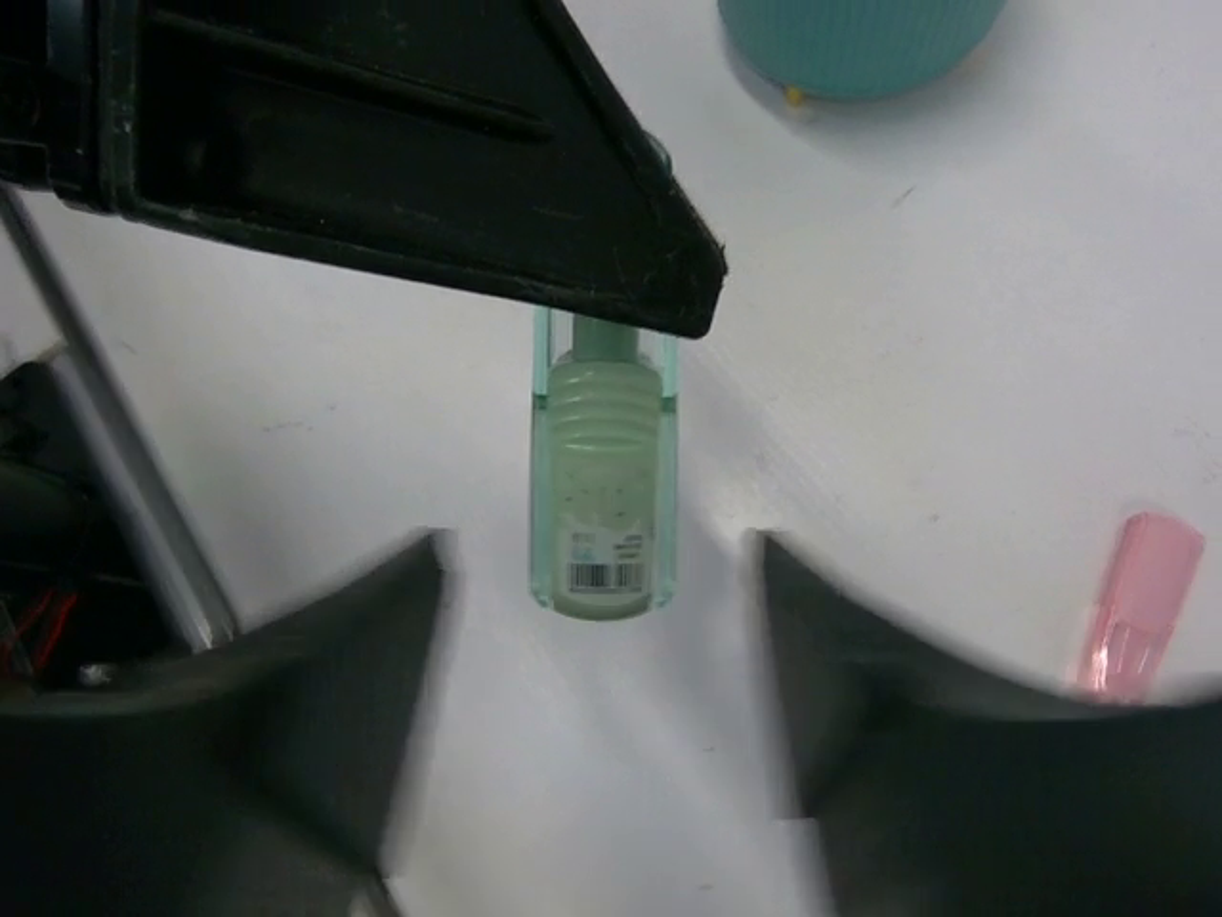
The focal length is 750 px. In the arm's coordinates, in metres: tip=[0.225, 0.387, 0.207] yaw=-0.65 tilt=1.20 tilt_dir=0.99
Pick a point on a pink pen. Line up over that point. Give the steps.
Pink pen: at (1152, 572)
Spot straight below the gripper: (598, 549)
Error right in the picture ≈ 0.188 m
Error up in the picture ≈ 0.021 m (measured parallel to the ground, though from here the point appears below the landing spot)
Picture right, in the arm's axes = (cos(yaw), sin(yaw)) = (cos(-0.65), sin(-0.65)) = (0.796, -0.605)
Picture up, in the arm's axes = (-sin(yaw), cos(yaw)) = (0.605, 0.796)
Move = error right · picture right + error up · picture up = 0.188 · (0.796, -0.605) + 0.021 · (0.605, 0.796) = (0.162, -0.097) m
Target = tip + move = (0.225, 0.387) + (0.162, -0.097) = (0.387, 0.290) m
Length of the move = √(0.162² + (-0.097)²) = 0.189 m
Lined up before the move (within 0.02 m)? 0.189 ≥ 0.02, so no
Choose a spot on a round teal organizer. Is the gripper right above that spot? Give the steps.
Round teal organizer: at (833, 48)
Spot straight below the gripper: (598, 549)
Error right in the picture ≈ 0.077 m
Error up in the picture ≈ 0.254 m
Picture right, in the arm's axes = (cos(yaw), sin(yaw)) = (cos(-0.65), sin(-0.65)) = (0.796, -0.605)
Picture up, in the arm's axes = (-sin(yaw), cos(yaw)) = (0.605, 0.796)
Move = error right · picture right + error up · picture up = 0.077 · (0.796, -0.605) + 0.254 · (0.605, 0.796) = (0.215, 0.156) m
Target = tip + move = (0.225, 0.387) + (0.215, 0.156) = (0.440, 0.543) m
Length of the move = √(0.215² + 0.156²) = 0.266 m
Lined up (within 0.02 m)? 0.266 ≥ 0.02, so no
